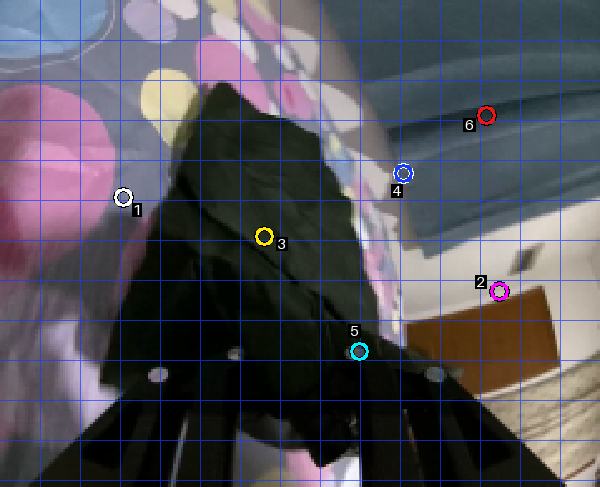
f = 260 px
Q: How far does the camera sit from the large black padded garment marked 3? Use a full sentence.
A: Measured from the camera, the large black padded garment marked 3 is 22.7 cm away.
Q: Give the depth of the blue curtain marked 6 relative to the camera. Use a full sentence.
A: Looking through the camera, the blue curtain marked 6 is about 63.3 cm away.
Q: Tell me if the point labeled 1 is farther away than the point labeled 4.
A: no
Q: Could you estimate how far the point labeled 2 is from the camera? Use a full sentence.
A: The range from the camera to the point labeled 2 is 202.1 cm.
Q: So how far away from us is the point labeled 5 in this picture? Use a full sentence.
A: From the viewpoint of this photo, the point labeled 5 is 8.2 cm away.
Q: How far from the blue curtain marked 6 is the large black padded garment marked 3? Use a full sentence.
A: As the crow flies, the large black padded garment marked 3 to the blue curtain marked 6 is 89.9 cm.
